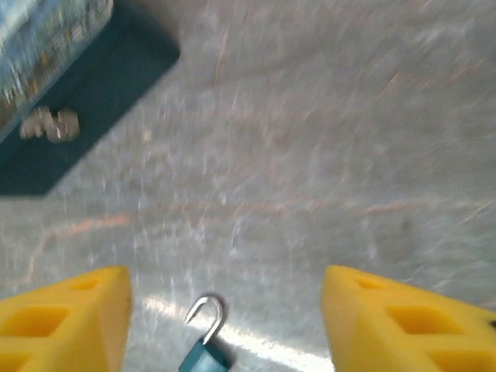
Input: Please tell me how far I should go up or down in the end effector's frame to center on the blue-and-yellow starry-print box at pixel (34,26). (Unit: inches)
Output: 1.7 in up
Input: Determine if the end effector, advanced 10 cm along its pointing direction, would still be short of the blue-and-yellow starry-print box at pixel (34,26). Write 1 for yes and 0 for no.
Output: 1
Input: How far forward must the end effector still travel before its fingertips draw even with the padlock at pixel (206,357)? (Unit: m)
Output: 0.066 m
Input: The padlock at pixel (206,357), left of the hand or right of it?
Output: left
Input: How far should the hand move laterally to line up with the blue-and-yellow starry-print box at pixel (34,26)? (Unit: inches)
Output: 4.3 in left
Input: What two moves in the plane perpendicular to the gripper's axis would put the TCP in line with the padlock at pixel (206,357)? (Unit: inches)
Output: 0.5 in left and 5.1 in down
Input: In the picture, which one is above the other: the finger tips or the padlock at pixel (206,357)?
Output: the finger tips
